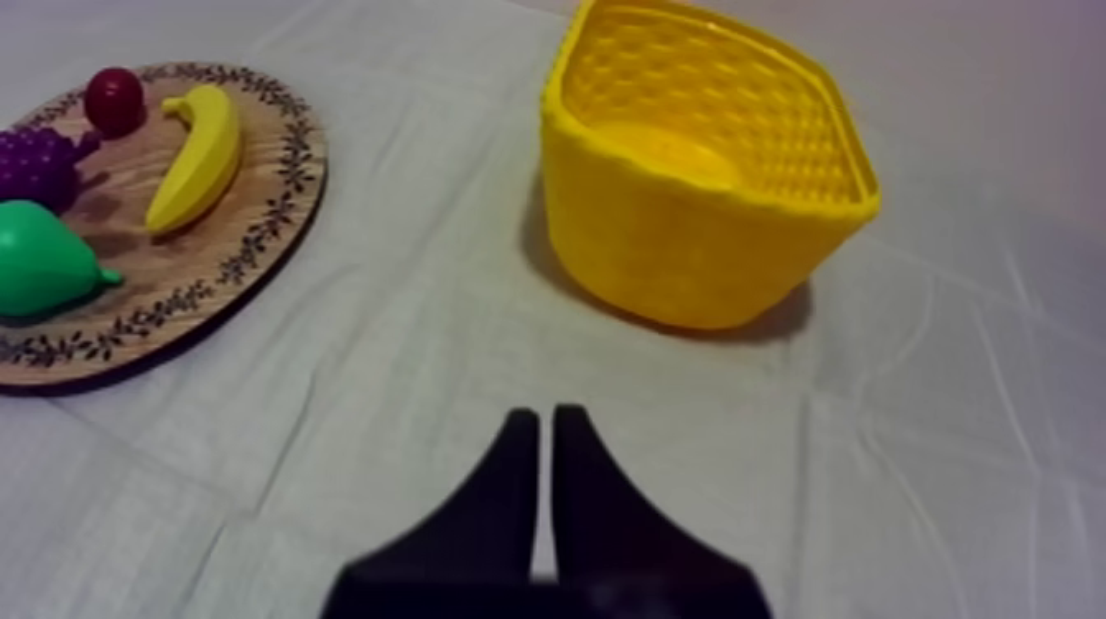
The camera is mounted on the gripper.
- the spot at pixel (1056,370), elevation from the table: 0.00 m
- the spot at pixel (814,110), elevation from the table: 0.08 m
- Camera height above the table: 0.26 m
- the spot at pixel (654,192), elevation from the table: 0.10 m
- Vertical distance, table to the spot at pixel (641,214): 0.08 m
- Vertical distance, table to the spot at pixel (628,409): 0.00 m
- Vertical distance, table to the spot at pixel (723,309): 0.03 m
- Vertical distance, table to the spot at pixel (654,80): 0.05 m
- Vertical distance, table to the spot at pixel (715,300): 0.04 m
